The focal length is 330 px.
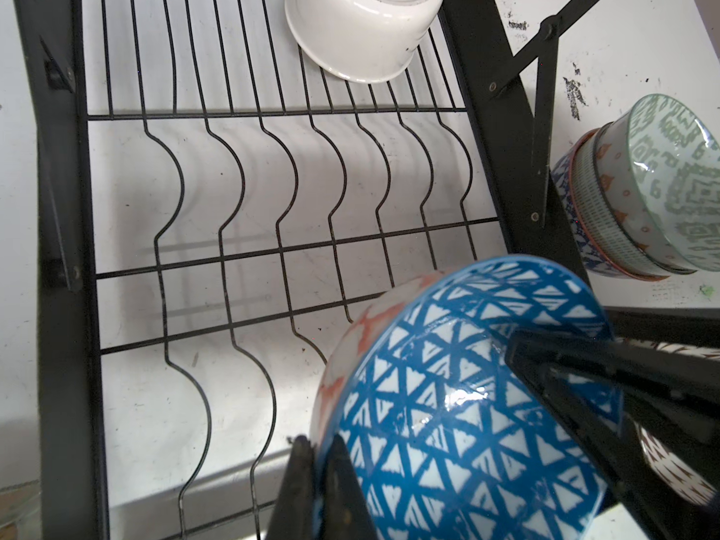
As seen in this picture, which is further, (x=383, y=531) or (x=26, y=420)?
(x=26, y=420)

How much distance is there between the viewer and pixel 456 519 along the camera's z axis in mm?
137

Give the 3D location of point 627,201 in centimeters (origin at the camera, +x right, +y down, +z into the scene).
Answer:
(16.6, -4.1, 23.2)

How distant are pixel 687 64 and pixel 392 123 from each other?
0.458 metres

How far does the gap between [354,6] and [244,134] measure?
0.328ft

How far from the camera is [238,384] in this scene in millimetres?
192

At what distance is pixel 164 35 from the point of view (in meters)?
0.210

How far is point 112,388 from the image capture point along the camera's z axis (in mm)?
170

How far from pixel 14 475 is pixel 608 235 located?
374 millimetres

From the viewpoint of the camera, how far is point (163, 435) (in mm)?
175

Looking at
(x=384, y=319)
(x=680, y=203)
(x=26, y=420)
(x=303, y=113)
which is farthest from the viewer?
(x=680, y=203)

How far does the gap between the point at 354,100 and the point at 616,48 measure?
368 mm

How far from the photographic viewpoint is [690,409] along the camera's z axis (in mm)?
99

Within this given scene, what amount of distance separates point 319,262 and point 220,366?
85mm

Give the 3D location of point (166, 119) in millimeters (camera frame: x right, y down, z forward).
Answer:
(-128, -93, 200)

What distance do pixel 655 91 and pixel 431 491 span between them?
20.35 inches

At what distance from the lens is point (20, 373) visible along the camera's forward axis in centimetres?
15.6

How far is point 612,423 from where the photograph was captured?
133 mm

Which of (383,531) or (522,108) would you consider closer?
(383,531)

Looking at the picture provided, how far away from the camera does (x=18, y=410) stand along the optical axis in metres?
0.153

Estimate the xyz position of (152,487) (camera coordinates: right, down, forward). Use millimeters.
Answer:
(-113, 110, 170)

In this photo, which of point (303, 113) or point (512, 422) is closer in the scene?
point (512, 422)

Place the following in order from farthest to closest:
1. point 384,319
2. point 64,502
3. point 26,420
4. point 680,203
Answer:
point 680,203
point 26,420
point 64,502
point 384,319
